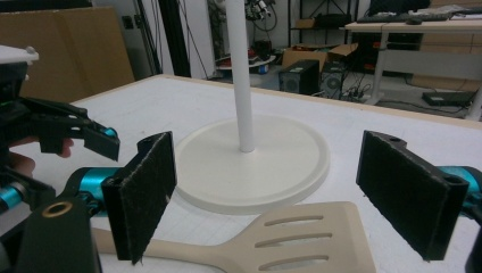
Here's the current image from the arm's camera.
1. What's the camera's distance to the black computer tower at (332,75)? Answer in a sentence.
The distance between the camera and the black computer tower at (332,75) comes out to 174.1cm.
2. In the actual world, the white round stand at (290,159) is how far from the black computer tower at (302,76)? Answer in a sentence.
As the crow flies, the white round stand at (290,159) to the black computer tower at (302,76) is 160.7cm.
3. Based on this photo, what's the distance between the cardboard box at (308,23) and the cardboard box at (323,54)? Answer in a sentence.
The cardboard box at (308,23) and the cardboard box at (323,54) sit about 81.9cm from each other.
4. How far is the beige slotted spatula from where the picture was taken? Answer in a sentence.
The distance from the camera to the beige slotted spatula is 19.6cm.
